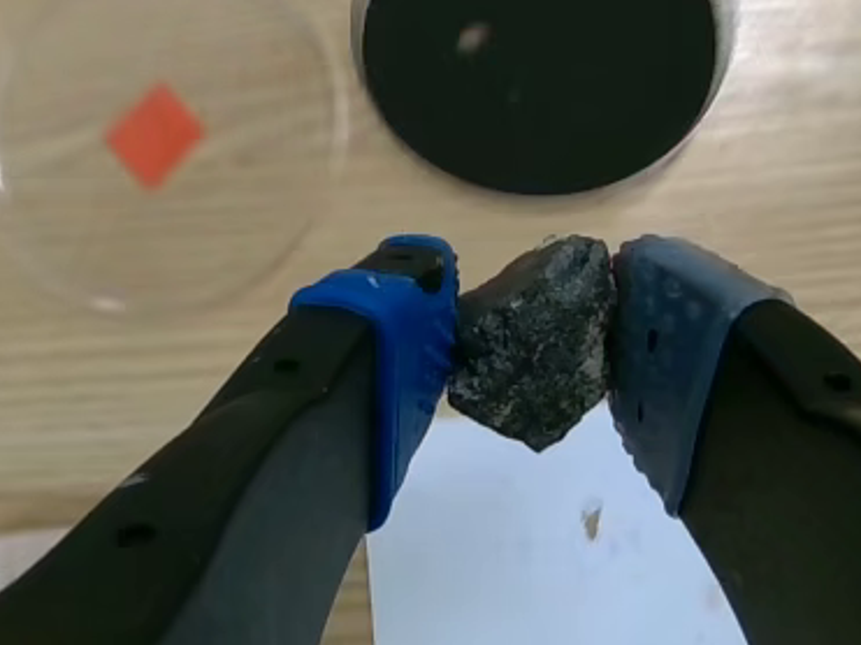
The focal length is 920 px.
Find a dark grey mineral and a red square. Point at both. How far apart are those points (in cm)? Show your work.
Dark grey mineral: at (530, 342), depth ≈ 13.7 cm
Red square: at (154, 131), depth ≈ 21.7 cm
Gap in the image plane ≈ 9.2 cm
Depth gap = 21.7 - 13.7 = 8.0 cm
Straight-line distance = √(gap in the image plane² + depth gap²) = √(9.2² + 8.0²) = 12.2 cm
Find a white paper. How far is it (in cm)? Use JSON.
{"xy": [609, 597], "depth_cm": 19.6}
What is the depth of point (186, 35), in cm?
21.9
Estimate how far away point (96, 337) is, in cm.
21.2
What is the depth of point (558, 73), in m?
0.210
